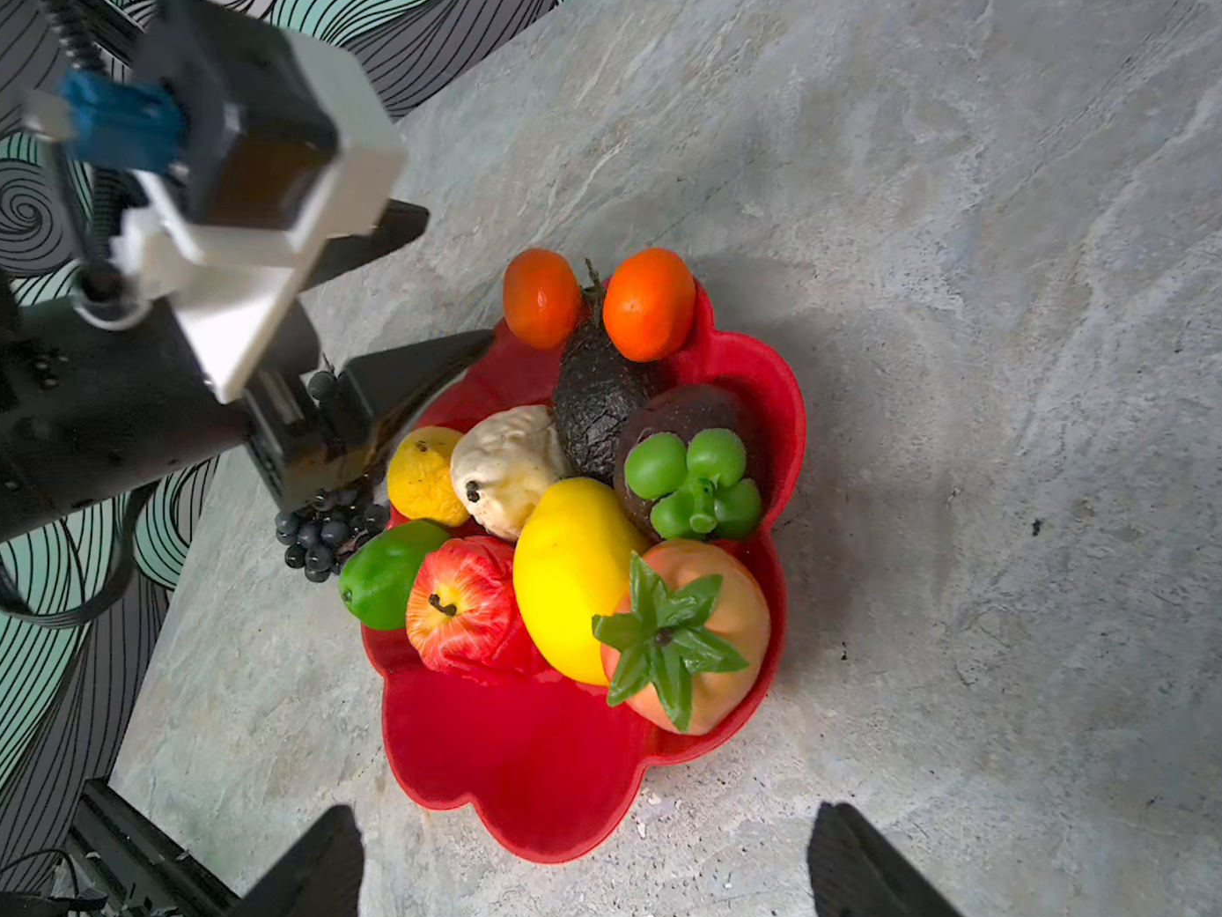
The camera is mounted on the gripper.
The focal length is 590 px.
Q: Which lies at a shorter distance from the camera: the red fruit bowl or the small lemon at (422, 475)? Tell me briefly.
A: Closer: the red fruit bowl
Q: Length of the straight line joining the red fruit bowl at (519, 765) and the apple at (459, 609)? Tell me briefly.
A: Straight line: 7.2 centimetres.
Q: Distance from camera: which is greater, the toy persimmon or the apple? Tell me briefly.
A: That would be the apple.
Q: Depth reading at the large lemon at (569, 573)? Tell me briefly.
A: The large lemon at (569, 573) sits about 24.3 centimetres away.
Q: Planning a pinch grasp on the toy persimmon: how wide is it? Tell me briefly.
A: It measures about 4.6 centimetres.
